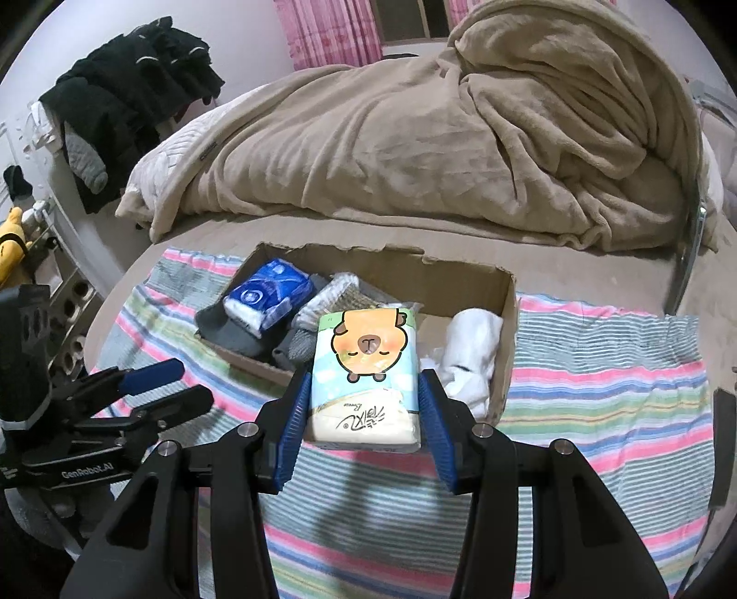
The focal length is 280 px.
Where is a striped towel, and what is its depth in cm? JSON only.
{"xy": [362, 525], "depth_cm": 15.8}
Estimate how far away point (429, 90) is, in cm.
37.6
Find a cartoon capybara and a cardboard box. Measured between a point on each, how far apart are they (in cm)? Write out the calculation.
Cartoon capybara: at (369, 340), depth ≈ 11.8 cm
Cardboard box: at (449, 288), depth ≈ 23.3 cm
Offset in the image plane ≈ 7.5 cm
Depth offset = 23.3 - 11.8 = 11.5 cm
Total distance = √(offset in the image plane² + depth offset²) = √(7.5² + 11.5²) = 13.7 cm
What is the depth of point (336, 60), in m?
1.90
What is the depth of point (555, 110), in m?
0.24
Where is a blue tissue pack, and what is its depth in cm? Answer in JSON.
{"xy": [277, 288], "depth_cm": 24.6}
